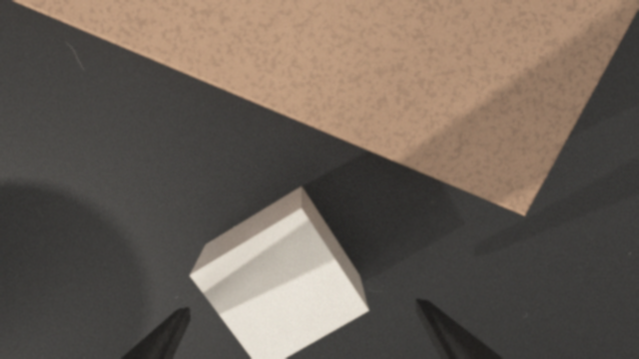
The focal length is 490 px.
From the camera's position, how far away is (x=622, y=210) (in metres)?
0.183

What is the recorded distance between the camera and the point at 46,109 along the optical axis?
0.548 ft

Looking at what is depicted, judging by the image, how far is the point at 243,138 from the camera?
0.564ft

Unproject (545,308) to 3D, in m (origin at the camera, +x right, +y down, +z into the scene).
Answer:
(0.090, 0.051, 0.192)

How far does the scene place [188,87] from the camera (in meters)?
0.167

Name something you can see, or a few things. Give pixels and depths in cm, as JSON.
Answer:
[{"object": "block", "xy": [281, 279], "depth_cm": 15.7}]

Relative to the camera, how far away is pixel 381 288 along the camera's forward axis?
0.188m

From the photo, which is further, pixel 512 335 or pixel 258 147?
pixel 512 335

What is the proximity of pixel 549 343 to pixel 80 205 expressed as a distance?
190mm

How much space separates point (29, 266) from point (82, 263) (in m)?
0.020

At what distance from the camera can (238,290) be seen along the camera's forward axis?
15.7 cm

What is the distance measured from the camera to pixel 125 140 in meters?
0.171

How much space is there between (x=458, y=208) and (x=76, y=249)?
0.143 metres

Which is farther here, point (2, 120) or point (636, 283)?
point (636, 283)

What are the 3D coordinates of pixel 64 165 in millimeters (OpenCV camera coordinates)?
(-90, -5, 172)

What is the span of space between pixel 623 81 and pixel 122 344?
0.690ft

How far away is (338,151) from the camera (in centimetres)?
17.4
